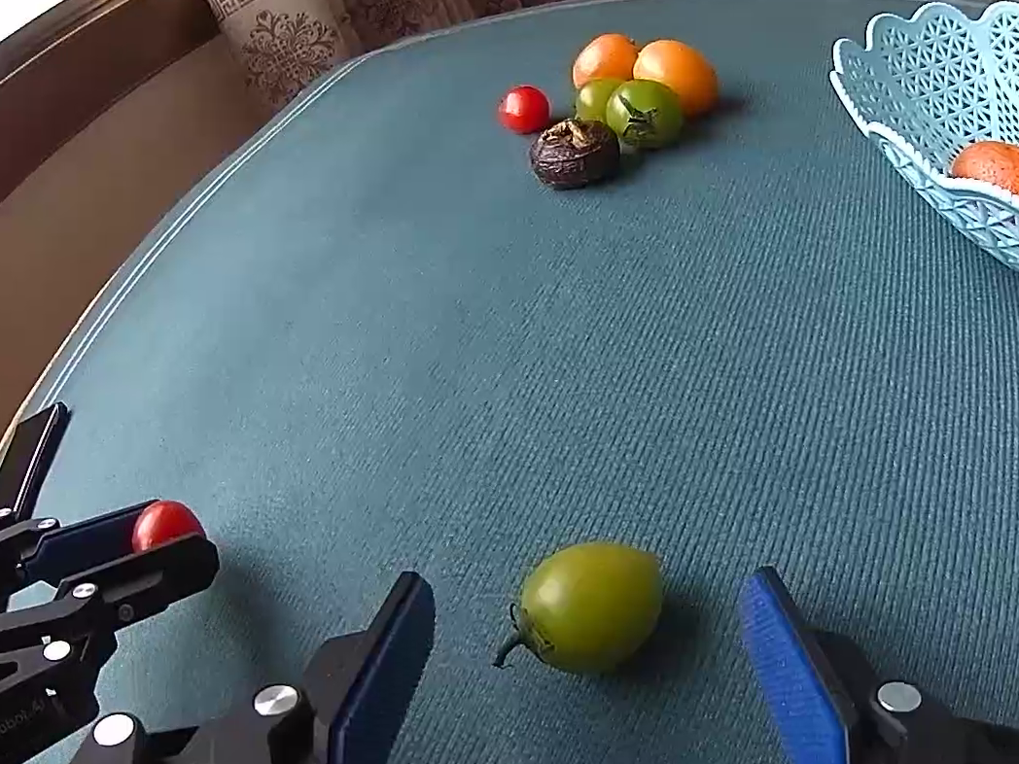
1. check: width of the green tomato at pixel 590,602 < 6 cm?
a: No
b: Yes
b
2. The red tomato at pixel 168,519 or the green tomato at pixel 590,602: which one is farther away from the camera?
a: the green tomato
b: the red tomato
b
